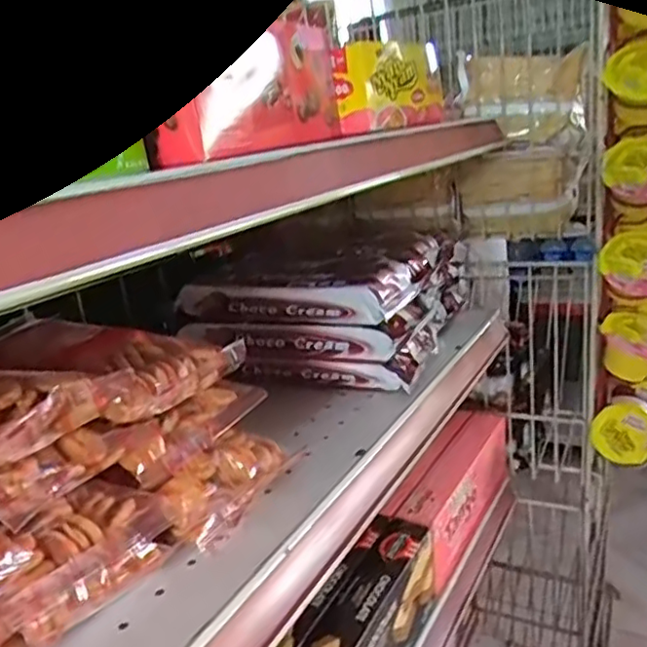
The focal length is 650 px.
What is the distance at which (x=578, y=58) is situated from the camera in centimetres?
68.2

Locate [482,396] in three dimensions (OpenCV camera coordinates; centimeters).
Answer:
(19.9, 9.1, 81.3)

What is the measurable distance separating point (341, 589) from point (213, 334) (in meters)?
0.237

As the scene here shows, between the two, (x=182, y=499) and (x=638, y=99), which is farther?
(x=638, y=99)

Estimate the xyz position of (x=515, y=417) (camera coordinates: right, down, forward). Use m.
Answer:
(0.230, 0.112, 0.776)

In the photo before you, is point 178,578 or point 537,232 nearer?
point 178,578

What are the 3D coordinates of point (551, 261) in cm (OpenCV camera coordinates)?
(25.1, -6.8, 71.9)

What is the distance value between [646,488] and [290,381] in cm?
152.8

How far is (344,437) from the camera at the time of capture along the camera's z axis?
0.466 m

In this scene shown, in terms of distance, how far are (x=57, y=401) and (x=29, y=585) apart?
7.5 centimetres

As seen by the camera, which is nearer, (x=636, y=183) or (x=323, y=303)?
(x=323, y=303)

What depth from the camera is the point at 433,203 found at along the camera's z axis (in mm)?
772

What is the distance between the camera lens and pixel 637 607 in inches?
56.48

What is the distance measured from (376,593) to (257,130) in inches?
13.68

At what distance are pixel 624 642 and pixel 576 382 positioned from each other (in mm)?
948

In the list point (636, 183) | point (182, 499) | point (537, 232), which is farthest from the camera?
point (537, 232)

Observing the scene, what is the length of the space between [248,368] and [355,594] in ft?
0.692

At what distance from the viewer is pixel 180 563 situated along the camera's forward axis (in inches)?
13.75

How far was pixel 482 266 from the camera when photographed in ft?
2.512

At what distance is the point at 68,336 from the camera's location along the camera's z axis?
0.384m

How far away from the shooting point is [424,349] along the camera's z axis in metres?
0.574

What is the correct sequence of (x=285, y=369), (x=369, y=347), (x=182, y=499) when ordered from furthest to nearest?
1. (x=285, y=369)
2. (x=369, y=347)
3. (x=182, y=499)

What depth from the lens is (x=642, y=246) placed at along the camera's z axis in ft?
2.164
